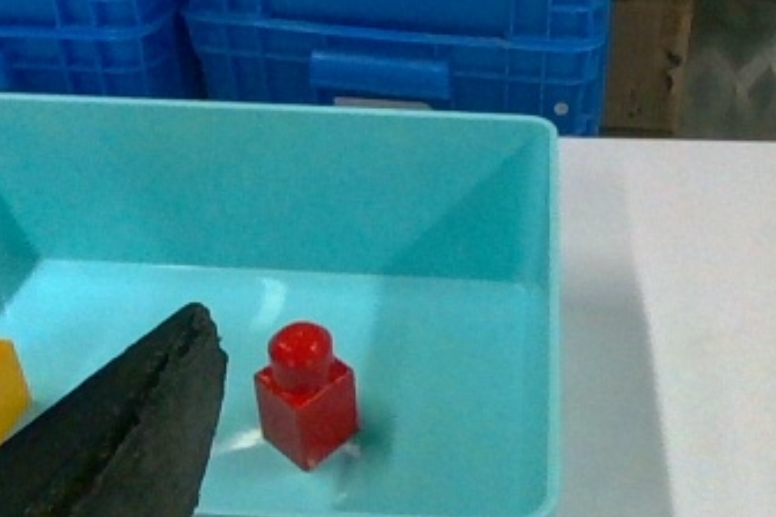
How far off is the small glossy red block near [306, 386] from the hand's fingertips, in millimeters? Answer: 298
